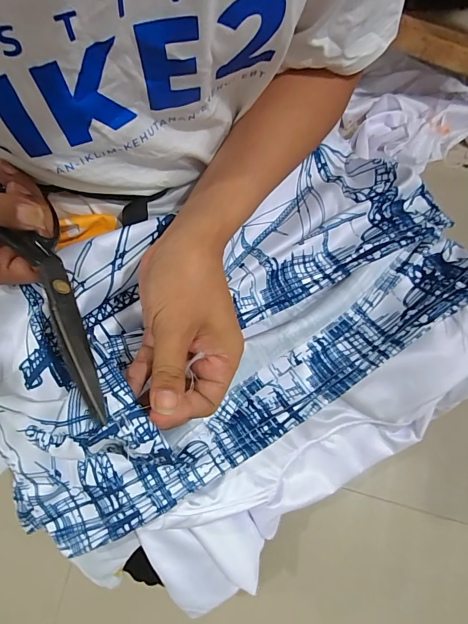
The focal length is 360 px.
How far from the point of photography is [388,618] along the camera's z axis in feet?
1.529

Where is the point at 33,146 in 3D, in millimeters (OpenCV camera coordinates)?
(-144, -117, 251)

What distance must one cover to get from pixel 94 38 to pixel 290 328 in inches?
10.76

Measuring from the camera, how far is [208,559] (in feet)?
1.124

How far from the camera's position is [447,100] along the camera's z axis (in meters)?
0.673

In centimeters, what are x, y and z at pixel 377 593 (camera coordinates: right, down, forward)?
(18.4, 36.9, 47.2)

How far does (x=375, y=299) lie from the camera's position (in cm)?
39.5

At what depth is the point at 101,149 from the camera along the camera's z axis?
10.78 inches

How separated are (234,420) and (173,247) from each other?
18.9 centimetres

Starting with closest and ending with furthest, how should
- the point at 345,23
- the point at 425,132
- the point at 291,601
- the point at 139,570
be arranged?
1. the point at 345,23
2. the point at 139,570
3. the point at 291,601
4. the point at 425,132

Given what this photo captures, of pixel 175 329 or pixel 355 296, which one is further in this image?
pixel 355 296

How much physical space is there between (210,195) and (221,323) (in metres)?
0.101

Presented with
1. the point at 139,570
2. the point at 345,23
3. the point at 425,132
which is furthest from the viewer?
the point at 425,132

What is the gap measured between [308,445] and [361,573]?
0.218 meters

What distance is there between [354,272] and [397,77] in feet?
1.763

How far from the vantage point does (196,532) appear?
13.22 inches

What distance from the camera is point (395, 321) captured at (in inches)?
15.40

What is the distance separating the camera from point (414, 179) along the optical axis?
0.434 meters

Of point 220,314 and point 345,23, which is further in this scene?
point 345,23

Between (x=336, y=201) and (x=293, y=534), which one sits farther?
(x=293, y=534)

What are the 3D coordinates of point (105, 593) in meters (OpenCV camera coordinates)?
(-0.165, 0.360, 0.424)

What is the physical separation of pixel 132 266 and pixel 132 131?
0.110m

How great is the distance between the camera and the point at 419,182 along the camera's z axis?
438mm
